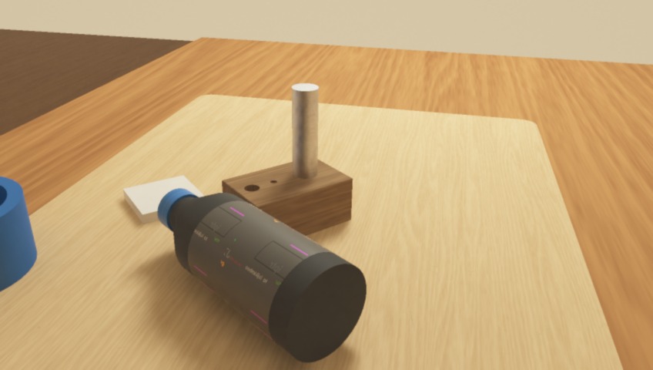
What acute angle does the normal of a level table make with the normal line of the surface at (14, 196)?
Approximately 0°.

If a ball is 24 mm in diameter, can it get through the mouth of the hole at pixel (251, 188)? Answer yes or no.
No.

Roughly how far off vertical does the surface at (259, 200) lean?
Approximately 90°.

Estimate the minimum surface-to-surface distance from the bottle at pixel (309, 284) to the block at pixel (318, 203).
Approximately 7 mm.

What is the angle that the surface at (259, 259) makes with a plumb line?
Approximately 54°.

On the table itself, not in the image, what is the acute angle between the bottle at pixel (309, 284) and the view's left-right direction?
Approximately 47°.

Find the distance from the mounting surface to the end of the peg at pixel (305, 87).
Approximately 69 mm.

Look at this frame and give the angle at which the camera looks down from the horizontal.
Approximately 26°.

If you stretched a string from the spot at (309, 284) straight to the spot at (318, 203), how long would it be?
Approximately 148 mm.

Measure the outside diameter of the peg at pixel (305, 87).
Approximately 20 mm.

